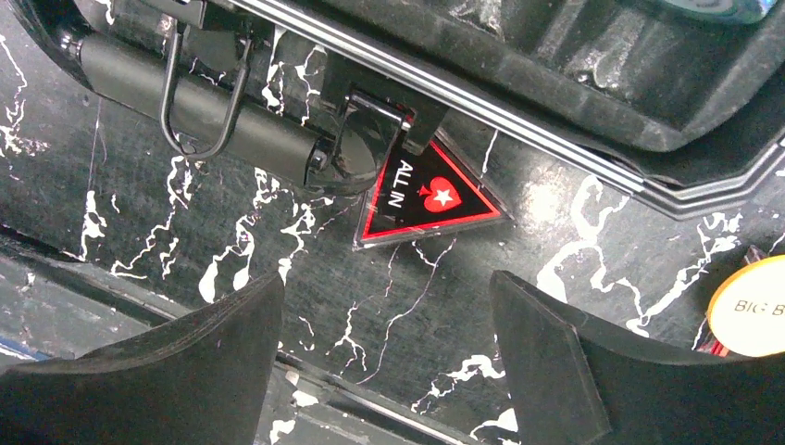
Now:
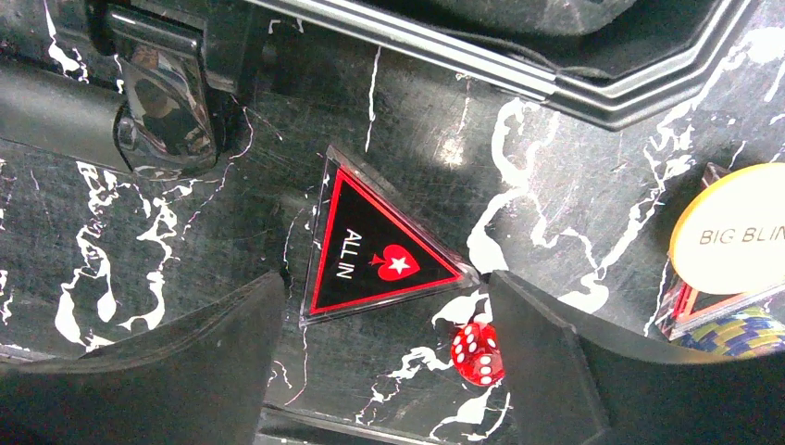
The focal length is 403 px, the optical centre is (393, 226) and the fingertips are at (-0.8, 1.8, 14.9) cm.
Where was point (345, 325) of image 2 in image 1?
[423, 326]
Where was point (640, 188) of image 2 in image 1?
[689, 256]
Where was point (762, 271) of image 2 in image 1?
out of view
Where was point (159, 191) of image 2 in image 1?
[308, 199]
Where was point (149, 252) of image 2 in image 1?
[286, 243]
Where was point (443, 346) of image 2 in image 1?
[499, 358]
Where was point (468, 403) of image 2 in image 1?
[509, 411]
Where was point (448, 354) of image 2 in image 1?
[502, 366]
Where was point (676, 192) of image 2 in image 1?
[719, 264]
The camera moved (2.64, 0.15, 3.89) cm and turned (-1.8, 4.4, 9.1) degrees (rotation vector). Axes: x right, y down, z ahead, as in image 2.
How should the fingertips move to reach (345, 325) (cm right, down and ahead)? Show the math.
In image 1: (423, 326)
Lens distortion: small
With the camera's turn undone = (423, 326) rotated by (1.8, -4.4, -9.1) degrees = (406, 309)
Shift in x = 406 - 345 = 61 px
Pixels from centre = 406 - 393 = 13 px
Depth = (focal length * move right - pixels from centre * move ahead) / shift = (403 * 2.64 - 13 * 3.89) / 61 = (1063.92 - 50.57) / 61 = 1013.35 / 61 = 16.6 cm
Right of the camera = (x - centre x) * depth / focal length = (345 - 393) * 16.6 / 403 = -2.0 cm
Down from the camera = (y - centre y) * depth / focal length = (325 - 226) * 16.6 / 403 = 4.1 cm
From the fingertips = (right, down, depth) - fingertips = (-2.0, 4.1, 16.6) - (-0.8, 1.8, 14.9) = (-1.2, 2.3, 1.7) cm
Between the fingers? no
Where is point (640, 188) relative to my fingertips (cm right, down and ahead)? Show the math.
In image 1: (689, 256)
Lens distortion: small
With the camera's turn undone = (689, 256) rotated by (1.8, -4.4, -9.1) degrees = (644, 200)
Shift in y = 200 - 188 = 12 px
Pixels from centre = 200 - 226 = -26 px
Depth = (focal length * move down - pixels from centre * move ahead) / shift = (403 * 0.15 - (-26) * 3.89) / 12 = (60.45 - (-101.14)) / 12 = 161.59 / 12 = 13.5 cm
Right of the camera = (x - centre x) * depth / focal length = (640 - 393) * 13.5 / 403 = 8.3 cm
Down from the camera = (y - centre y) * depth / focal length = (188 - 226) * 13.5 / 403 = -1.3 cm
From the fingertips = (right, down, depth) - fingertips = (8.3, -1.3, 13.5) - (-0.8, 1.8, 14.9) = (9.1, -3.1, -1.4) cm
Between the fingers? no
